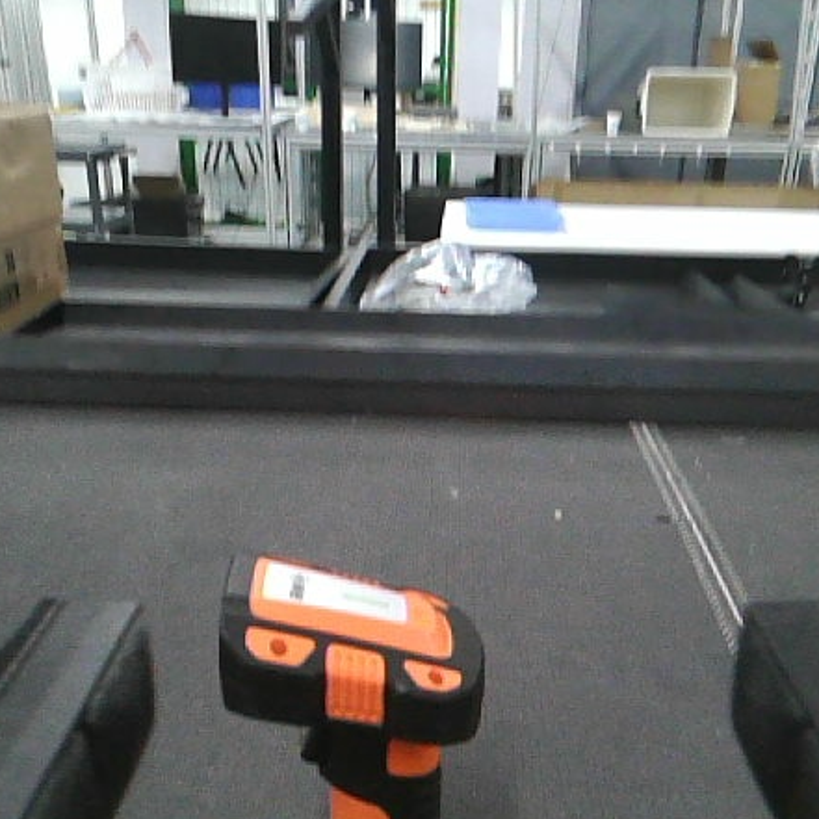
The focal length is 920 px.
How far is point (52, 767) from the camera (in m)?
0.084
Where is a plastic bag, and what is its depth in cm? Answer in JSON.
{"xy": [439, 275], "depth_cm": 168.2}
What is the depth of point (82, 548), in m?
0.719
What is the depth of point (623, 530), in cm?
75.6
